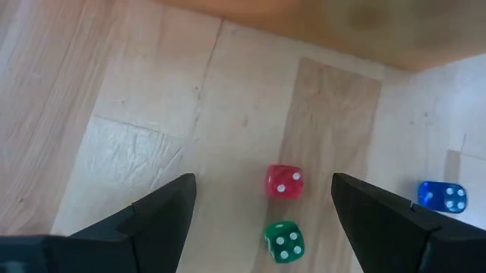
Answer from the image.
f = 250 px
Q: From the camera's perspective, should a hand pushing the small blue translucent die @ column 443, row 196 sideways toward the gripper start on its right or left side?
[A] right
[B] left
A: A
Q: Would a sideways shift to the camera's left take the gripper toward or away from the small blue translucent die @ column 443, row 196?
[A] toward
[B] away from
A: B
